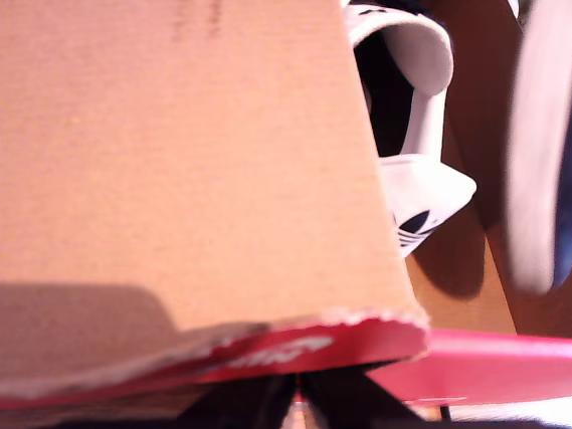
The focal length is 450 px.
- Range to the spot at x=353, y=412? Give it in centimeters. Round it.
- 8 centimetres.
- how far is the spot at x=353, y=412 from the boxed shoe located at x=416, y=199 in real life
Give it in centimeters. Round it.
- 10 centimetres.
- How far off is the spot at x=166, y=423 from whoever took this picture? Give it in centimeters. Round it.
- 6 centimetres.
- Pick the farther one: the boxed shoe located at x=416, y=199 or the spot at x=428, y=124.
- The spot at x=428, y=124.
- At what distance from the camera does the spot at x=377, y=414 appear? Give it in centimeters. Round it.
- 8 centimetres.
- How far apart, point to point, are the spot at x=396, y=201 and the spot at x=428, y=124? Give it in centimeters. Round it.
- 5 centimetres.
